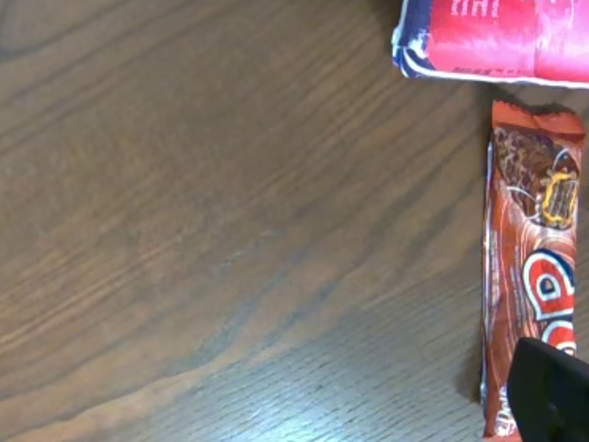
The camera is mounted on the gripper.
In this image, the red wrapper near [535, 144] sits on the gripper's right.
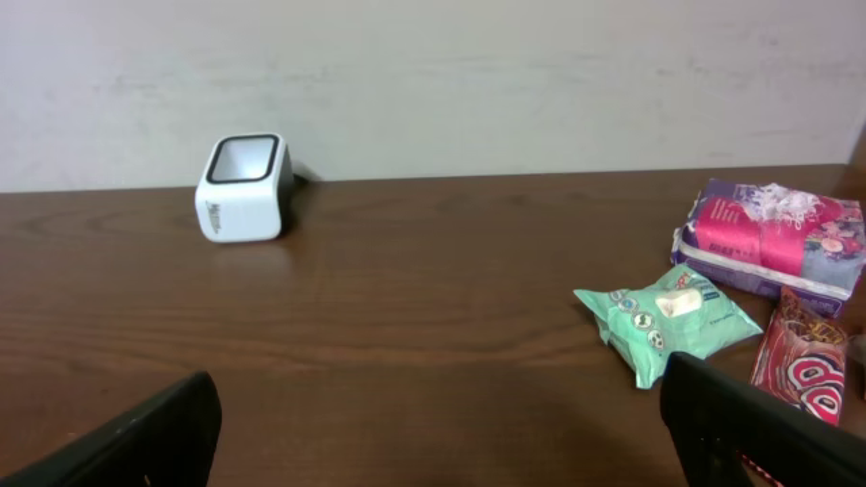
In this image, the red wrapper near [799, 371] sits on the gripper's right.
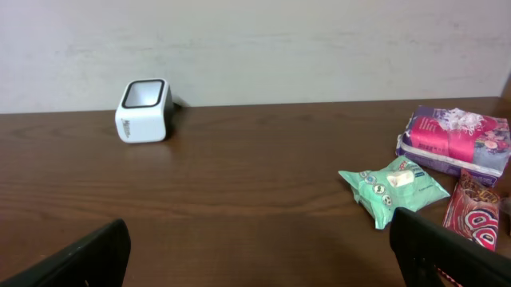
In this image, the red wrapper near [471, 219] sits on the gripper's right.
